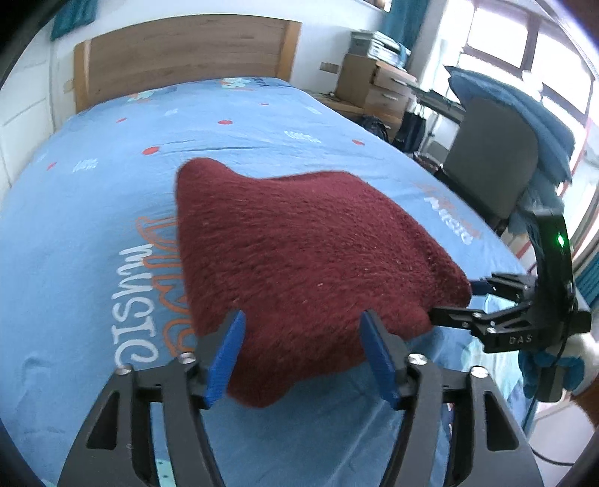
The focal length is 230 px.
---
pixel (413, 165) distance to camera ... 63.3cm
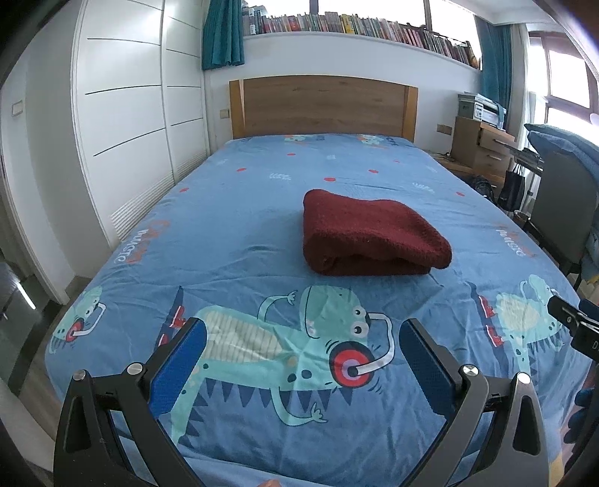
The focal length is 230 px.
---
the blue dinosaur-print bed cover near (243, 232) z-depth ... 52.3cm
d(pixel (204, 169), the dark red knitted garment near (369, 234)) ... 94.0cm
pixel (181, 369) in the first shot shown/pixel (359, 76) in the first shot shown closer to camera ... Pixel (181, 369) in the first shot shown
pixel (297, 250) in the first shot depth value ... 16.9cm
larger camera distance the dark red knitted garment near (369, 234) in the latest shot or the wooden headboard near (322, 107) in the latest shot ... The wooden headboard
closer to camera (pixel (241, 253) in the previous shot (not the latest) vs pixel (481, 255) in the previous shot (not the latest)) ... Pixel (241, 253) in the previous shot (not the latest)
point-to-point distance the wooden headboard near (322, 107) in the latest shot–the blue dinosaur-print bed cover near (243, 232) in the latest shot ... 163.8cm
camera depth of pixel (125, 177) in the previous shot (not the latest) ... 32.3cm
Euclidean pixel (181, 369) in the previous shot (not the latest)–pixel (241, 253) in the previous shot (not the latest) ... 10.1cm
